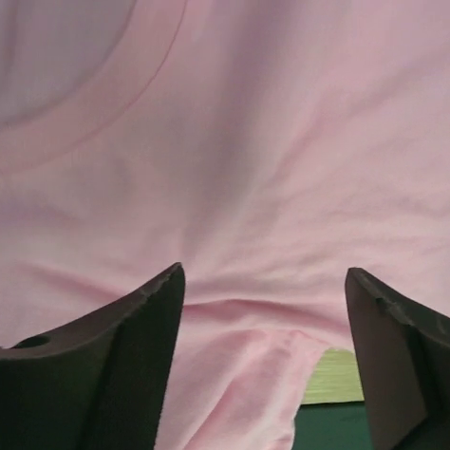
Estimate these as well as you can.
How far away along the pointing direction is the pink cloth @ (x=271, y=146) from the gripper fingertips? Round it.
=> about 0.08 metres
